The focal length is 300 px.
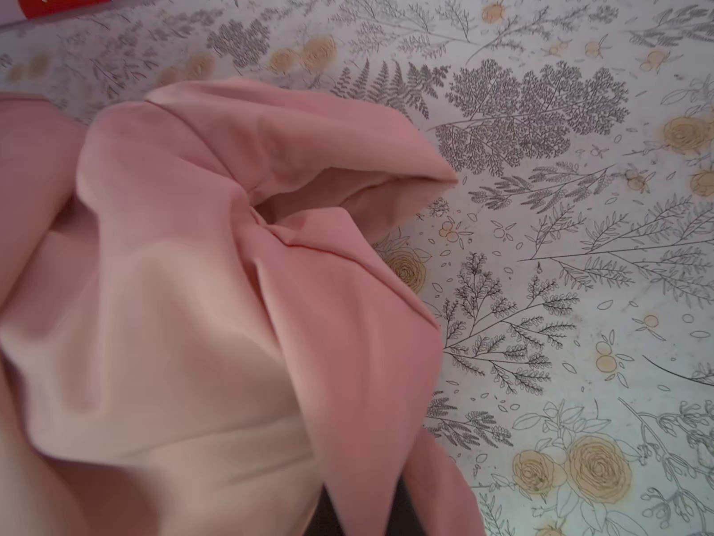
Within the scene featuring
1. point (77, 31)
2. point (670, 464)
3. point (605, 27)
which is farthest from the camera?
point (77, 31)

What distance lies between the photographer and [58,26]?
422mm

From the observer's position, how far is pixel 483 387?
0.738ft

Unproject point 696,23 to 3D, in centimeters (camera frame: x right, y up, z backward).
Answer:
(27.8, 18.7, -23.4)

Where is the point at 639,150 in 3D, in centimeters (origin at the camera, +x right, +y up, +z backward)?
(22.3, 8.7, -22.8)

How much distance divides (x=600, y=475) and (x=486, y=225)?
17.8 cm

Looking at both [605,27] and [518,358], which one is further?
[605,27]

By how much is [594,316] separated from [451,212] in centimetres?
12.7

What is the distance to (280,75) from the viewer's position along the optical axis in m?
0.319

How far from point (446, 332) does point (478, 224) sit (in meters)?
0.088

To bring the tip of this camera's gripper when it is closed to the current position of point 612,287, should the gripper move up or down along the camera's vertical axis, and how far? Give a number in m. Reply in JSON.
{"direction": "up", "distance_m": 0.035}

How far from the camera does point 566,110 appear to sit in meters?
0.246

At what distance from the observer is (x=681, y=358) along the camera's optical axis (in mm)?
200

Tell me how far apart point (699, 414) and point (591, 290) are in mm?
94

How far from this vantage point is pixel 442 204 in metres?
0.256

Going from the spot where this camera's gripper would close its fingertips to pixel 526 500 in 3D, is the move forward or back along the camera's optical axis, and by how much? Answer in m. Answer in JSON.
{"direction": "forward", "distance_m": 0.112}

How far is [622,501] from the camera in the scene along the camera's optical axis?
19.5 cm

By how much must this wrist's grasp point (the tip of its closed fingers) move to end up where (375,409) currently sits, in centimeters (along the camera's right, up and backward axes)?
(0.3, 1.2, 1.2)

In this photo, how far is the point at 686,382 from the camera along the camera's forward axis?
7.76 inches

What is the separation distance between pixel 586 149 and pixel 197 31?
43.2 cm

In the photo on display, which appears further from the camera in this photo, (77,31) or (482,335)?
(77,31)

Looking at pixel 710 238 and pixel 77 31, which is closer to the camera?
pixel 710 238

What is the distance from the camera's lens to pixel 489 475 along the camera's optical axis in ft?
0.704

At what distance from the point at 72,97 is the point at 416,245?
1.545 ft

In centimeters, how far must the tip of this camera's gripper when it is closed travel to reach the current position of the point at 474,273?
17.9

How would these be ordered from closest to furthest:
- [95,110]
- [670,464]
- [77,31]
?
[670,464], [95,110], [77,31]

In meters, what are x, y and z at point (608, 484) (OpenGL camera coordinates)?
(0.168, -0.135, -0.198)
